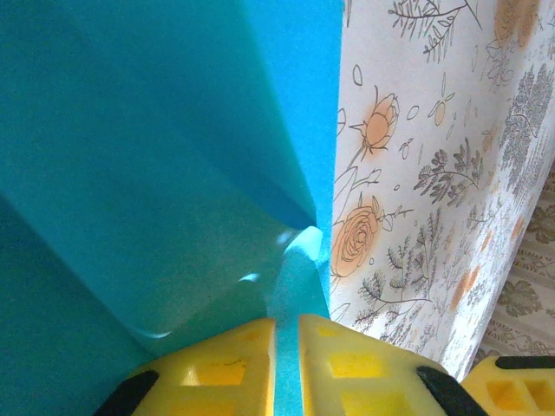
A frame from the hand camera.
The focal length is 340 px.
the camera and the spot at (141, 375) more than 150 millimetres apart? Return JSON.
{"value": false}
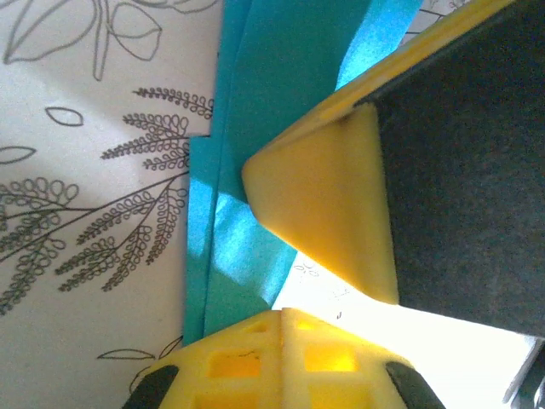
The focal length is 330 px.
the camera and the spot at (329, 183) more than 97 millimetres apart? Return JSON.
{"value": false}
